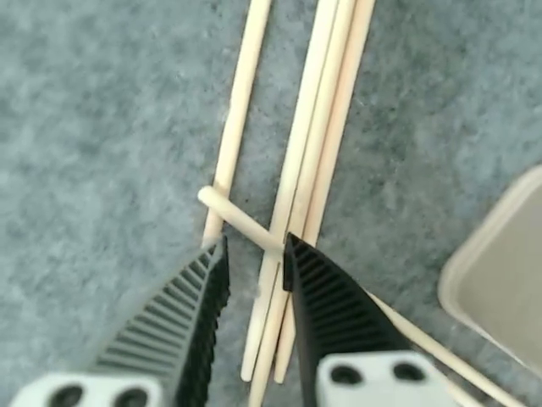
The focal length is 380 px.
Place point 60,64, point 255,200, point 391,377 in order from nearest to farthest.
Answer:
1. point 391,377
2. point 60,64
3. point 255,200

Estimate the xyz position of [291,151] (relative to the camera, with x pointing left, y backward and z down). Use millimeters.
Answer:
(-7, -123, -17)

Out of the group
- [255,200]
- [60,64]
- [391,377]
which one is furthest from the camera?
[255,200]

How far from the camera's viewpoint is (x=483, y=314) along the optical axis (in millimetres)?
141

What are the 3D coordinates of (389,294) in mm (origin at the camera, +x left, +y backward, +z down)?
(-47, -149, 35)

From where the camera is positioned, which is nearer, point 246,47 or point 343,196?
point 246,47

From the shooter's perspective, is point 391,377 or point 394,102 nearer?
point 391,377

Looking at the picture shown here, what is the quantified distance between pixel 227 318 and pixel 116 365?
6.4cm

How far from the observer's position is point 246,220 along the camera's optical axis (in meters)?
0.127

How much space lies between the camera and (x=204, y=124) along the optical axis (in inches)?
4.66

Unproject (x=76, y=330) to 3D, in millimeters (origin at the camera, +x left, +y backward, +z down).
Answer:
(64, -127, 42)

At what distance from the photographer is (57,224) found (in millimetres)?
117

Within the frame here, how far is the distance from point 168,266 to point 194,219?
0.060ft

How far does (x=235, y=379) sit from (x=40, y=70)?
0.415 ft

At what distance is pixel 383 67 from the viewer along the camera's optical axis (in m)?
0.126

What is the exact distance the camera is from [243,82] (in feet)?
0.379

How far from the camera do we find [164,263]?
12.7 cm

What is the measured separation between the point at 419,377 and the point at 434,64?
0.100 m

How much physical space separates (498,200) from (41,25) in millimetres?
163

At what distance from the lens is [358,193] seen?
13.5cm

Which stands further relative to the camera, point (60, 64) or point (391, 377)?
point (60, 64)

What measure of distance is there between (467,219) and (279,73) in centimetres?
9.1

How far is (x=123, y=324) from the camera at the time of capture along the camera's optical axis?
9.0cm
